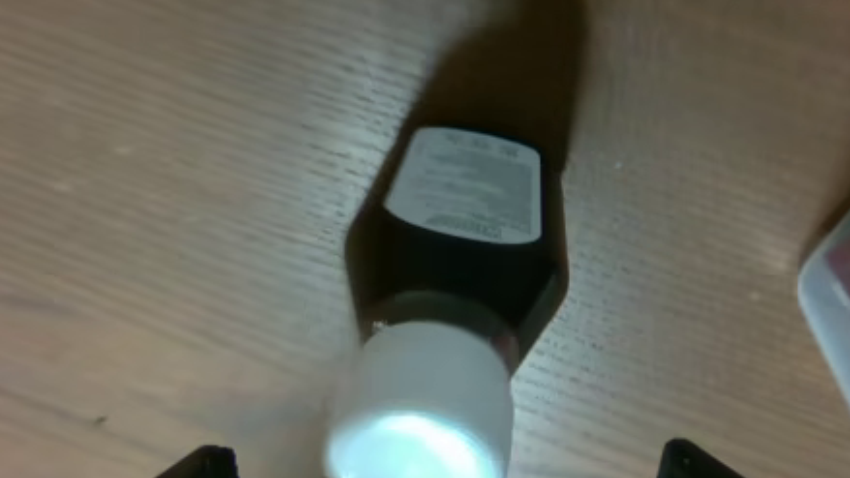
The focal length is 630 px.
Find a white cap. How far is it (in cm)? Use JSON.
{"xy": [419, 438], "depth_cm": 9.3}
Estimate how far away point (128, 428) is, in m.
0.28
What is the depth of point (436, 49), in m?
0.17
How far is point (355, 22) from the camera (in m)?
0.17
